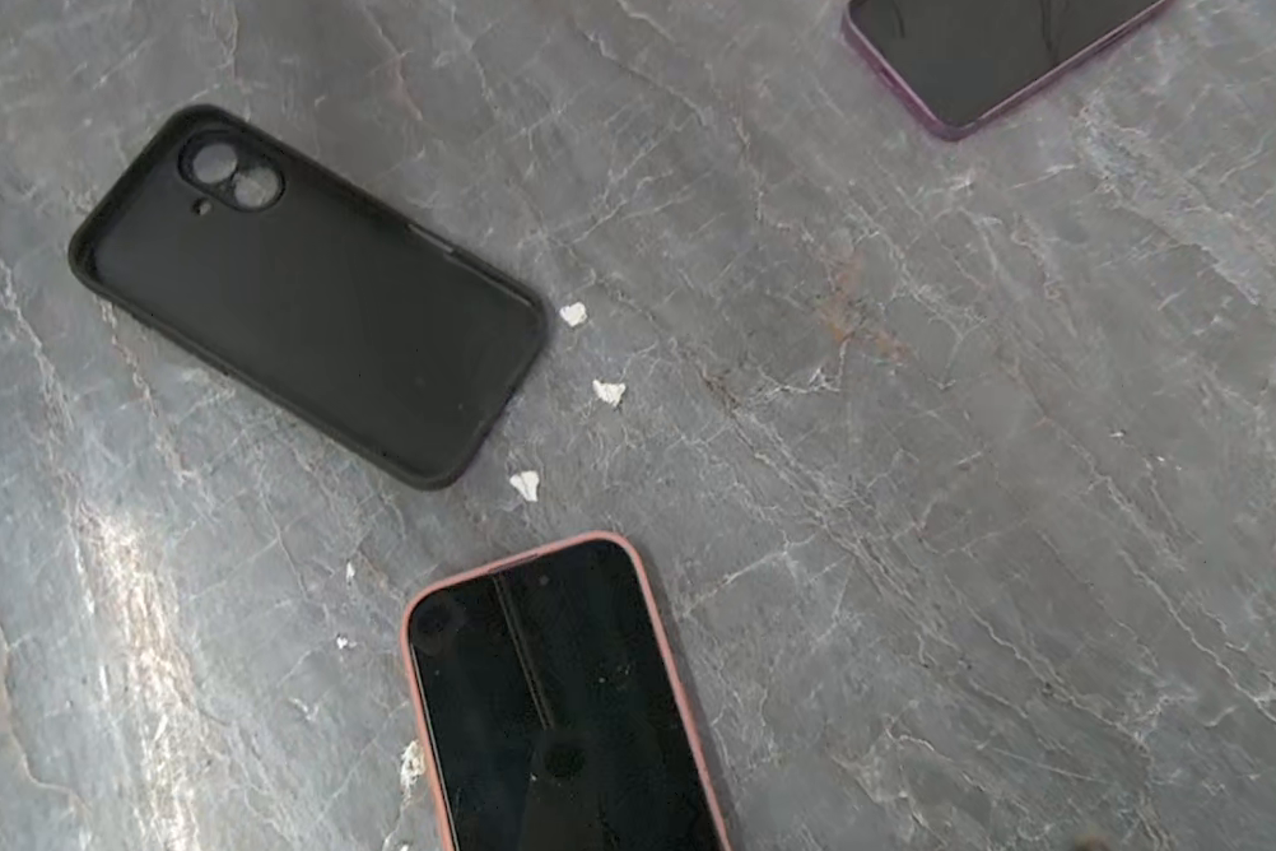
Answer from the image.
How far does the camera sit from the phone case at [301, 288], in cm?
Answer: 29.2 cm.
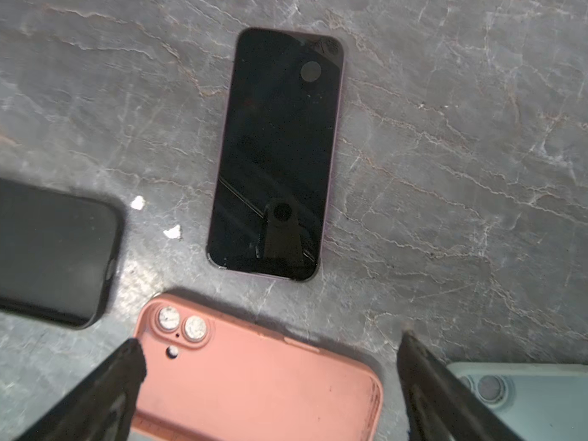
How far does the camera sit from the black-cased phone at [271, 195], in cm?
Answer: 17.9 cm.
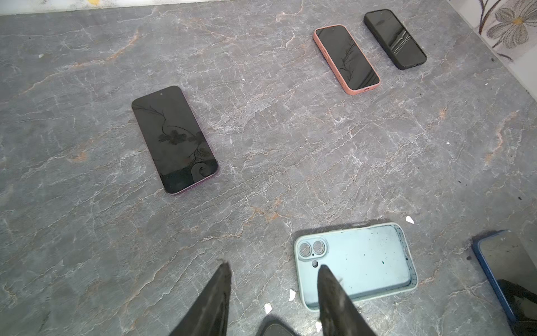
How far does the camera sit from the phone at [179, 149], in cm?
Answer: 25.0 cm.
